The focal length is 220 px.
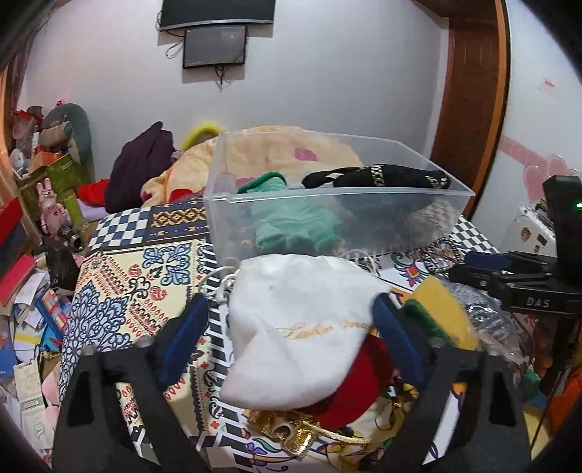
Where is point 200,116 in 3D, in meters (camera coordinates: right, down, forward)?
(-0.607, -0.791, 1.257)

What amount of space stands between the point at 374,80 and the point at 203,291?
6.409ft

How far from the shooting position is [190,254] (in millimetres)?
191

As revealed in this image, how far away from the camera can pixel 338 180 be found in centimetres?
19.8

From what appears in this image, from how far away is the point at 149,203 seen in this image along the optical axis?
19.16 inches

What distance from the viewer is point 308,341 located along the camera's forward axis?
9.0cm

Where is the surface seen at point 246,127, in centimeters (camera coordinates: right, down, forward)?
(-31.2, -74.7, 140.8)

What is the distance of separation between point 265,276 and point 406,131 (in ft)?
7.399

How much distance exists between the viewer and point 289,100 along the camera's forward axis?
4.503ft

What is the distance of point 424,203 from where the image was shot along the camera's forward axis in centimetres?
16.8

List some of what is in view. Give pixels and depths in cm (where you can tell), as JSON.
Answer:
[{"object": "white cloth pouch", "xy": [298, 338], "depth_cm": 9.1}, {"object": "yellow-green sponge", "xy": [437, 309], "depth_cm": 11.4}, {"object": "beige blanket", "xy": [276, 146], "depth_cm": 26.6}, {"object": "clear plastic bin", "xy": [327, 204]}]

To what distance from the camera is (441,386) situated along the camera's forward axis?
1.75 inches

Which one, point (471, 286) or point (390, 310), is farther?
point (471, 286)

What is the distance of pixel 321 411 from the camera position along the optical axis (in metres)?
0.084

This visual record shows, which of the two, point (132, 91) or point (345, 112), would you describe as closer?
point (132, 91)

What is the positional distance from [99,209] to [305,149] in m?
0.922

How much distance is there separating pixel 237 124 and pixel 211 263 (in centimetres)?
146.0

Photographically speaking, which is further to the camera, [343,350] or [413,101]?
[413,101]
